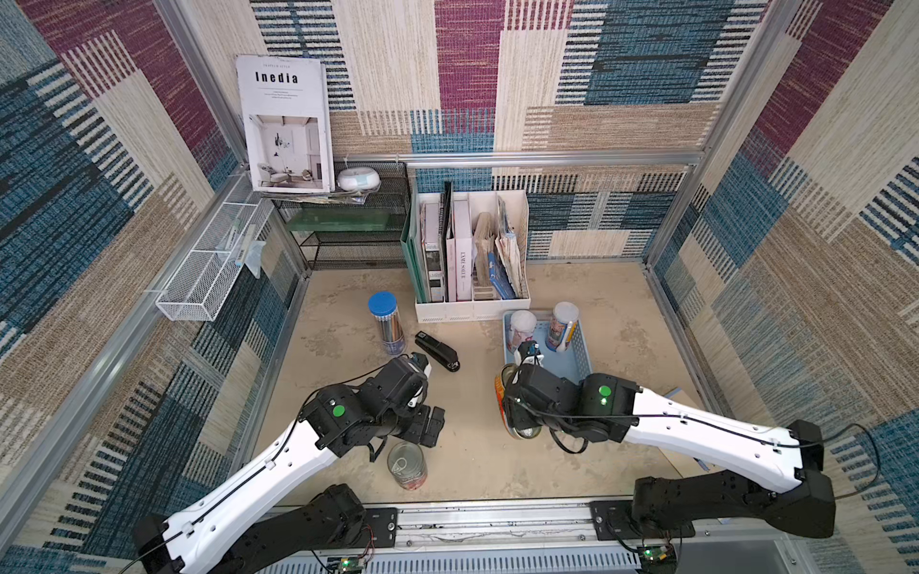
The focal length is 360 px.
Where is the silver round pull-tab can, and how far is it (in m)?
(406, 461), 0.735 m
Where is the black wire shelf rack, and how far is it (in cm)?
(343, 230), 99.4 cm
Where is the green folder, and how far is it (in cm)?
(412, 237), 84.7 cm
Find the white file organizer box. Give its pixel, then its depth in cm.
(473, 249), 95.7 cm
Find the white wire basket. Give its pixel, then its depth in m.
(218, 259), 0.766 m
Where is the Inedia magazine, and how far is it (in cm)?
(290, 146), 79.8 cm
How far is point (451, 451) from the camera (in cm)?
85.9
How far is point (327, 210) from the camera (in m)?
1.090
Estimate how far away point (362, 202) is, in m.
0.827
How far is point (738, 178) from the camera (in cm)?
87.1
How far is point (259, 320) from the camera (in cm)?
101.1
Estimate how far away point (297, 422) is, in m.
0.462
